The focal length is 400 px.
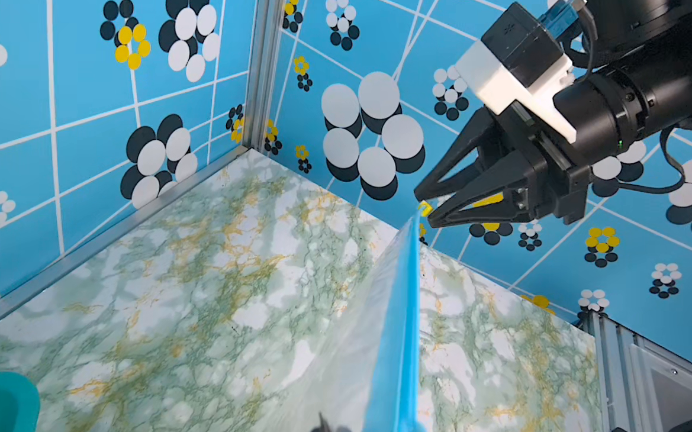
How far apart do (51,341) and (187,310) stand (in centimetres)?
14.8

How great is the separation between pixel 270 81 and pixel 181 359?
0.521m

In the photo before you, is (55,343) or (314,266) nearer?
(55,343)

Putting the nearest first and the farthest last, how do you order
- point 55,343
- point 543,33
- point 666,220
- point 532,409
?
1. point 543,33
2. point 55,343
3. point 532,409
4. point 666,220

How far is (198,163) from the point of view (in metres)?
0.729

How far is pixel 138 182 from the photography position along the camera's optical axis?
60.8cm

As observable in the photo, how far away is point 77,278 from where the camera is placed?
48.4cm

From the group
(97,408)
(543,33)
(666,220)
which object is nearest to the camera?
(543,33)

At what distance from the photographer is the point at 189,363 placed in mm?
453

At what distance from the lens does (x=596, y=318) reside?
0.727 metres

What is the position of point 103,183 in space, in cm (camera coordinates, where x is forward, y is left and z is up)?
(54.4, 34.4, 4.3)

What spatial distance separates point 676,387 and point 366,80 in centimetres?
68.8

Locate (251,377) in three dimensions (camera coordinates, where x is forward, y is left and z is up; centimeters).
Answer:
(46.5, 11.3, -18.1)

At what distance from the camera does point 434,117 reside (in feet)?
2.278

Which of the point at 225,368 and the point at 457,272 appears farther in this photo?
the point at 457,272

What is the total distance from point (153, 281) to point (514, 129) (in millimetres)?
460

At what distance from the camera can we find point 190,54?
1.941ft

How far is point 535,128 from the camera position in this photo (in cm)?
28.0

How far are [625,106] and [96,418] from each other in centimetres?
51.8

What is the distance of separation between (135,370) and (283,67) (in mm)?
554

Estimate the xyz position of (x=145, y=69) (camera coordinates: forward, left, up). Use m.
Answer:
(0.527, 0.274, 0.186)

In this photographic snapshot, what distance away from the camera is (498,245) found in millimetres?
757

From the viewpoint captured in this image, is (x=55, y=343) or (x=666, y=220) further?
(x=666, y=220)
